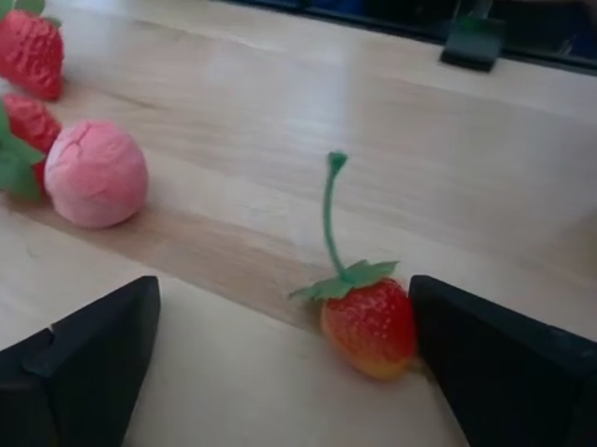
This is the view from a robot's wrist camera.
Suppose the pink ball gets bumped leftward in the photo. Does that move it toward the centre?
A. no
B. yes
A
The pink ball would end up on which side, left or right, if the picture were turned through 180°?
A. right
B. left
A
